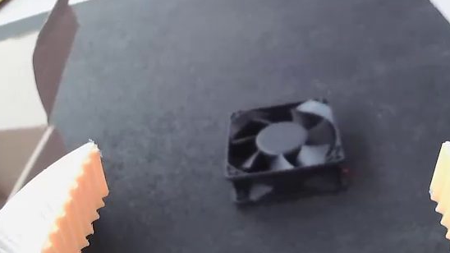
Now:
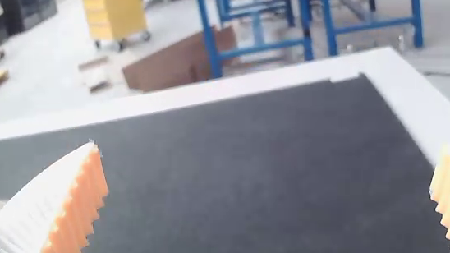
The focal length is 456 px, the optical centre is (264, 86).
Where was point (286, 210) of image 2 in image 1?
[295, 56]
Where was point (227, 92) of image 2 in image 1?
out of view
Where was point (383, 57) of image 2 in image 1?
out of view
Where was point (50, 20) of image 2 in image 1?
out of view
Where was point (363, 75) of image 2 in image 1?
out of view
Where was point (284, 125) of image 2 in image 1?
out of view
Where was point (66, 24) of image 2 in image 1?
out of view
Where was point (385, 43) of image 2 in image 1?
out of view
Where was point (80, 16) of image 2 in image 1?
out of view
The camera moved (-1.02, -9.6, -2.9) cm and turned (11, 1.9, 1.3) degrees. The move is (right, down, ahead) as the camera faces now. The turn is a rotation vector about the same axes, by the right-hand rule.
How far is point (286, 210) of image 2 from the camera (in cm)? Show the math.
In image 1: (295, 56)
Lens distortion: too large to triangulate
Depth ≈ 58.8 cm
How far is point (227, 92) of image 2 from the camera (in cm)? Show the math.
In image 1: out of view, so can't triangulate
Depth ≈ 105.3 cm
